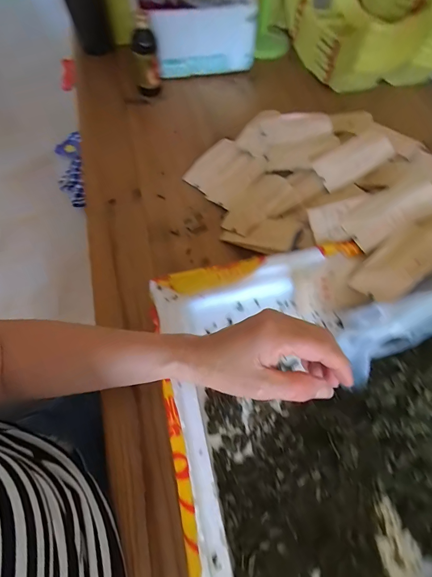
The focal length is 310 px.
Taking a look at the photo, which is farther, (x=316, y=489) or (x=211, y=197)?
(x=211, y=197)

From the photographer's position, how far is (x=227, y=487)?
0.289 metres

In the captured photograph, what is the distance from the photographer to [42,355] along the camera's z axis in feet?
0.945

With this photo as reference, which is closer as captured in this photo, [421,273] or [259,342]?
[259,342]

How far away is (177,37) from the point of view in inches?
21.32

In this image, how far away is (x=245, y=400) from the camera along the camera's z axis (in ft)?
1.071

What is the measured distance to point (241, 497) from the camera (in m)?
0.283

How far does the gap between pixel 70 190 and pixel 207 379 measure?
45.20 inches

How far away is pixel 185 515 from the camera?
25.9 centimetres

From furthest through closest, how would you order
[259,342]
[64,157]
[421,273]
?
[64,157]
[421,273]
[259,342]

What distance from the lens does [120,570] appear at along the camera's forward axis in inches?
10.39

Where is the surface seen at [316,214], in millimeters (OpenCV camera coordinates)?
(131, -97, 399)

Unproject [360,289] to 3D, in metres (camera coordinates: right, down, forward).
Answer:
(0.168, 0.001, 0.355)

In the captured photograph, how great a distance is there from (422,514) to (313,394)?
171 millimetres

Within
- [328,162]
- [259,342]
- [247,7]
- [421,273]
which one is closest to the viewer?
[259,342]

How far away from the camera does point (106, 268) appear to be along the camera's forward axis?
615 millimetres

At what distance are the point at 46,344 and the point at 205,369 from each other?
15.9 centimetres

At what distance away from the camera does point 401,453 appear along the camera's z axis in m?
0.285

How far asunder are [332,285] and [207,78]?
1.693 feet

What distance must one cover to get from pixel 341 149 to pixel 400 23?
274 mm

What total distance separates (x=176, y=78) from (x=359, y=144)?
39.3 cm

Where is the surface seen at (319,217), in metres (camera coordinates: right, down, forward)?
(0.134, -0.092, 0.398)

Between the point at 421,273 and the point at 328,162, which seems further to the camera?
the point at 328,162
